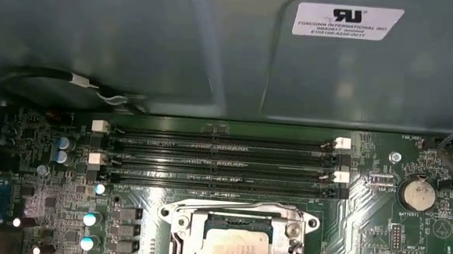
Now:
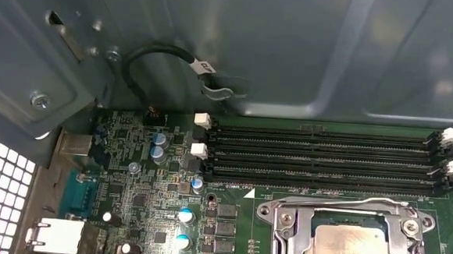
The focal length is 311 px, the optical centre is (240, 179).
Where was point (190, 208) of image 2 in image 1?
[97, 210]
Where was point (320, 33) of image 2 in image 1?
[185, 64]
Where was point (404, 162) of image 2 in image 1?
[300, 165]
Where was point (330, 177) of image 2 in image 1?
[228, 180]
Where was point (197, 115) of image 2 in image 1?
[94, 123]
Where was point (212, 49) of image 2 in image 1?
[86, 70]
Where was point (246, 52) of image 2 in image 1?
[122, 73]
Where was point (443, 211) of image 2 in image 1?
[330, 212]
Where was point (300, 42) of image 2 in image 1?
[169, 69]
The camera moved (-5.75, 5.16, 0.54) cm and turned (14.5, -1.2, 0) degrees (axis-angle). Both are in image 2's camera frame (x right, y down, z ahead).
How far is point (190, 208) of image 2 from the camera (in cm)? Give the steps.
Same point in image 1: (97, 210)
Lens distortion: small
With the camera's turn undone = (97, 210) rotated by (-14.5, 1.2, 0) degrees = (97, 293)
Parallax in x = 97 - 190 = -93 px
Pixels from centre = 97 - 240 = -143 px
Depth = (focal length * move right - pixels from centre * move ahead) / parallax = (311 * (-5.75) - (-143) * 0.54) / (-93) = (-1788.25 - (-77.22)) / (-93) = -1711.03 / (-93) = 18.4 cm
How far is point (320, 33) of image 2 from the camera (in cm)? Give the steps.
Same point in image 1: (185, 64)
Lens distortion: small
With the camera's turn undone = (185, 64) rotated by (-14.5, 1.2, 0) degrees = (195, 148)
Parallax in x = 195 - 320 = -125 px
Pixels from centre = 195 - 240 = -45 px
Depth = (focal length * move right - pixels from centre * move ahead) / parallax = (311 * (-5.75) - (-45) * 0.54) / (-125) = (-1788.25 - (-24.3)) / (-125) = -1763.95 / (-125) = 14.1 cm
